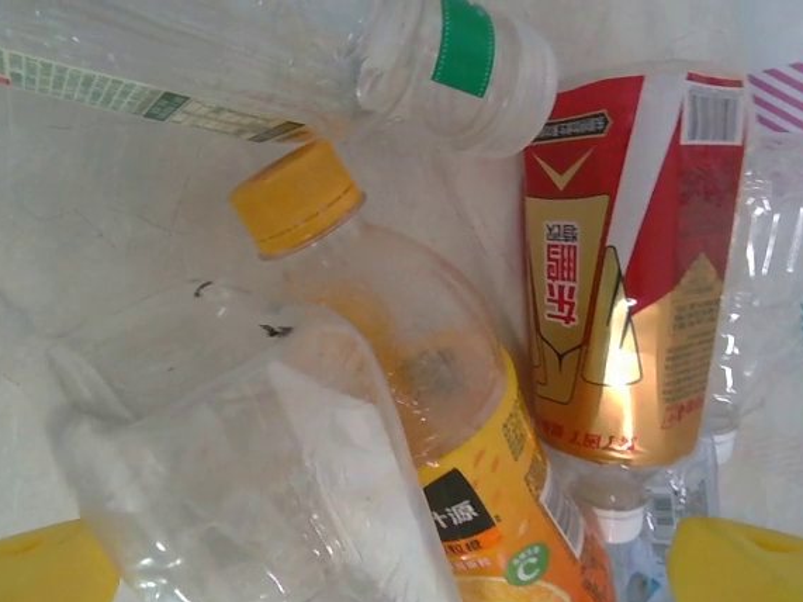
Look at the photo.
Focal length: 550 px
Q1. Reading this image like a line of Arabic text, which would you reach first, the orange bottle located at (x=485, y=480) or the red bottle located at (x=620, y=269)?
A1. the red bottle

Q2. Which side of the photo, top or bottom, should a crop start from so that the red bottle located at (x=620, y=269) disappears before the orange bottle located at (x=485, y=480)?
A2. top

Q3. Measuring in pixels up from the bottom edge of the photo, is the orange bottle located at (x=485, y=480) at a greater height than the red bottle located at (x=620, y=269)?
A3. no

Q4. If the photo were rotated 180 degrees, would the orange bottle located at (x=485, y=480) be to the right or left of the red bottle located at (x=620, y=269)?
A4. right

